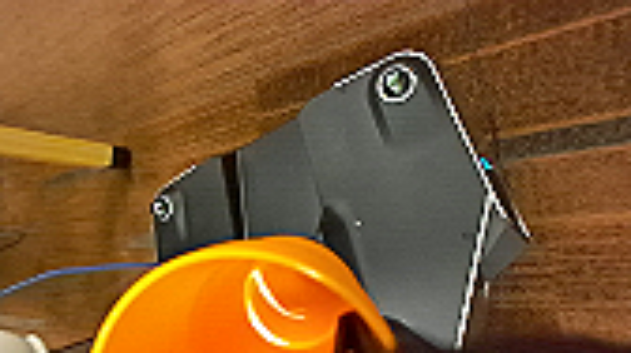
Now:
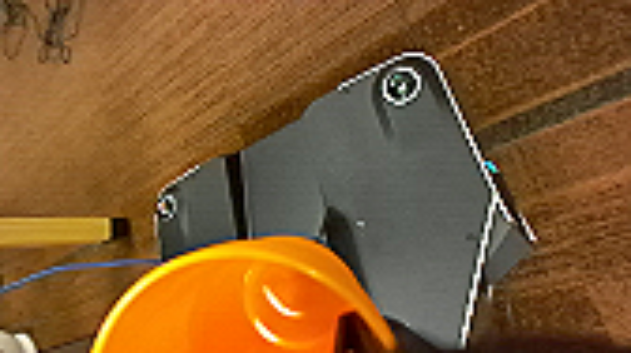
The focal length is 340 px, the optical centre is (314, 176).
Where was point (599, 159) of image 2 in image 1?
[608, 196]
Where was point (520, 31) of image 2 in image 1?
[569, 45]
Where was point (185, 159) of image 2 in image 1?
[196, 104]
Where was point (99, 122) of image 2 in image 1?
[114, 44]
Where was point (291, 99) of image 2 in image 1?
[314, 65]
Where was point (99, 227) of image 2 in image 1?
[100, 152]
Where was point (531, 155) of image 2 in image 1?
[542, 176]
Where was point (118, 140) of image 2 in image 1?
[131, 68]
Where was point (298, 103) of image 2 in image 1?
[321, 71]
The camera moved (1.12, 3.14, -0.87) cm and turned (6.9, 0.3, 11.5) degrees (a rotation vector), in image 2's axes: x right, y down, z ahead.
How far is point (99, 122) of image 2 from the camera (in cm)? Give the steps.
In image 1: (114, 44)
Lens distortion: small
With the camera's turn undone = (114, 44) rotated by (-6.9, -0.3, -11.5) degrees = (100, 129)
Disparity in y = 129 - 122 = 7 px, too small to triangulate
Depth: about 136.3 cm
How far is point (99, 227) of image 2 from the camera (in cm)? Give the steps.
In image 1: (100, 152)
Lens distortion: small
With the camera's turn undone = (100, 152) rotated by (-6.9, -0.3, -11.5) degrees = (100, 236)
Disparity in y = 236 - 227 = 9 px, too small to triangulate
Depth: about 109.7 cm
